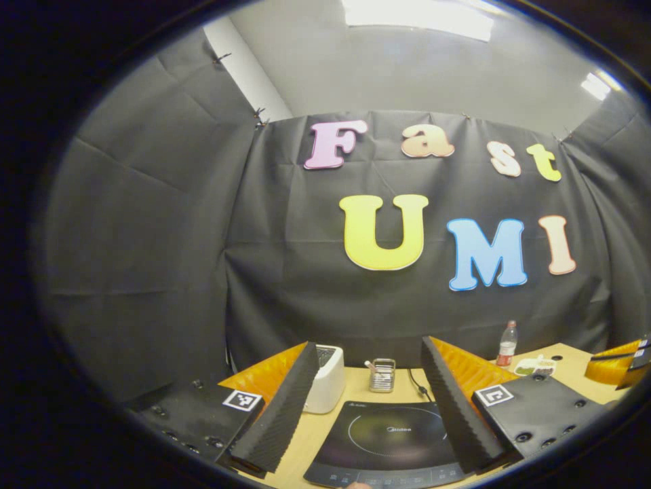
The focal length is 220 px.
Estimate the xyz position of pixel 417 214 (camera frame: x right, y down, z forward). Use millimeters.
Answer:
(359, -135, 792)

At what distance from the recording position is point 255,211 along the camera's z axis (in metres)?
0.940

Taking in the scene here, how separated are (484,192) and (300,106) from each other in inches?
95.26

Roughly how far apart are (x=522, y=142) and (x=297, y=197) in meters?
1.312

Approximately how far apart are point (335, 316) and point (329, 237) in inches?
13.78

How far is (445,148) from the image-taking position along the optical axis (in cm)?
83.7

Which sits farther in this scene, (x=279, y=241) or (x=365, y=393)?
(x=279, y=241)

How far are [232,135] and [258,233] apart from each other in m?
0.621

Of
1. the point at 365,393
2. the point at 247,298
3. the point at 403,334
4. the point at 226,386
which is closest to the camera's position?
the point at 226,386

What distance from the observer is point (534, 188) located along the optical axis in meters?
0.665

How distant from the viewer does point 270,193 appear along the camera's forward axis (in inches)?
37.97

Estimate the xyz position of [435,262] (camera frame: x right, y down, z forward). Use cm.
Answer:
(41.1, 7.7, 73.5)

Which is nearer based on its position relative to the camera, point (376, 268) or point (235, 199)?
point (376, 268)

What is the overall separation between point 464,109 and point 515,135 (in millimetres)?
1369

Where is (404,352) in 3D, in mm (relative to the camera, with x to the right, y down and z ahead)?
(285, 474, 693)

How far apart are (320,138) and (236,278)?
0.857 meters

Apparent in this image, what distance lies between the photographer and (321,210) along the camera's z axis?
89.0 cm

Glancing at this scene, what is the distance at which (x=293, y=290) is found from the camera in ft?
2.738

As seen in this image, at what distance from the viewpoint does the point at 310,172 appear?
951 millimetres

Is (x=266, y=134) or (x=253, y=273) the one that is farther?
(x=266, y=134)

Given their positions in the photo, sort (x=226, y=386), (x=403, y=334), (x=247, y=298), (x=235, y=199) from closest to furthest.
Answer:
(x=226, y=386), (x=403, y=334), (x=247, y=298), (x=235, y=199)

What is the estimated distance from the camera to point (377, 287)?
0.769 m

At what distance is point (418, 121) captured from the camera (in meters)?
0.891
